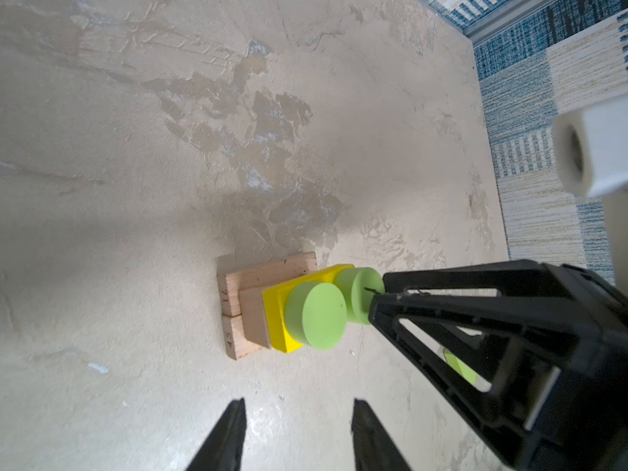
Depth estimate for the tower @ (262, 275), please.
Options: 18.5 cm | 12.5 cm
18.5 cm
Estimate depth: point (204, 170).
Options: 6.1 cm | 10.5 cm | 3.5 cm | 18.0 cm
18.0 cm
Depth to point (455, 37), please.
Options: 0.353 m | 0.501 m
0.501 m
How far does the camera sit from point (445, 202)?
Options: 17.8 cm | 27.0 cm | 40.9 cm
40.9 cm
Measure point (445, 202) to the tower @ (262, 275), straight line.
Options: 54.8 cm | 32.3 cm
32.3 cm
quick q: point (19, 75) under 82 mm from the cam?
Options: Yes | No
No
